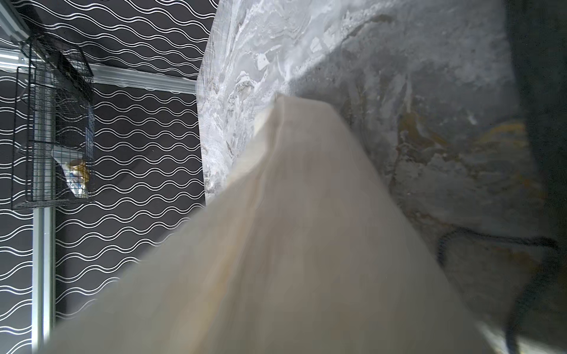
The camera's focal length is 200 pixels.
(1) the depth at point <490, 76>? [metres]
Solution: 0.090 metres.
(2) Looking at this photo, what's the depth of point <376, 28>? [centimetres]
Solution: 13.4 centimetres.
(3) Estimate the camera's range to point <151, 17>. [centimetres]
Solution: 49.0 centimetres.
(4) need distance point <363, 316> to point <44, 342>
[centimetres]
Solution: 12.3 centimetres.
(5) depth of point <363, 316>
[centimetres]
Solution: 8.2 centimetres.
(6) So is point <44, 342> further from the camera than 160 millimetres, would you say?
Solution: No.
